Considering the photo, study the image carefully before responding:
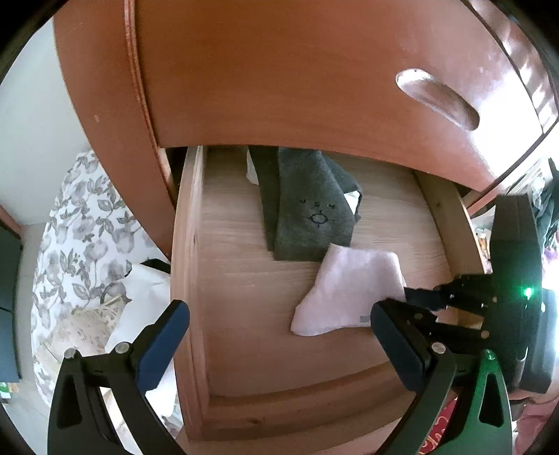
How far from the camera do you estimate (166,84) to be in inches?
2.87

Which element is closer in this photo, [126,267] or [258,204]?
[258,204]

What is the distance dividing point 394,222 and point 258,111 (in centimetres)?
23.0

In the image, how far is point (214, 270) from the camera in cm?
18.4

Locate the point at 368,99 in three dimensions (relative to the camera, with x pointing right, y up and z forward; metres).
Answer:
(0.051, 0.080, 0.095)

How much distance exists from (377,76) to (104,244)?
480 millimetres

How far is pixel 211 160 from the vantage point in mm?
227

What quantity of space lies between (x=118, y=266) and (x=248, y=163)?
31.9 cm

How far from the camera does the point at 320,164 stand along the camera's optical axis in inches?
6.86

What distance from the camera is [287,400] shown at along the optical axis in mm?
139

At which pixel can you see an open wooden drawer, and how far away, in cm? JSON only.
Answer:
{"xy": [224, 298], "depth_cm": 17.7}

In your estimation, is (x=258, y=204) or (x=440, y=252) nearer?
(x=258, y=204)

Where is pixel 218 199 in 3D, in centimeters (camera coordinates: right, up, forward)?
(-6.0, 4.1, 21.0)

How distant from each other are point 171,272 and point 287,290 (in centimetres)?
10.9

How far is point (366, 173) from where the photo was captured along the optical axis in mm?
275

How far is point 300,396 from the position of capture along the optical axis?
144 mm

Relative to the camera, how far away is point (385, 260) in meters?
0.187

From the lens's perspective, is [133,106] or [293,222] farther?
[293,222]
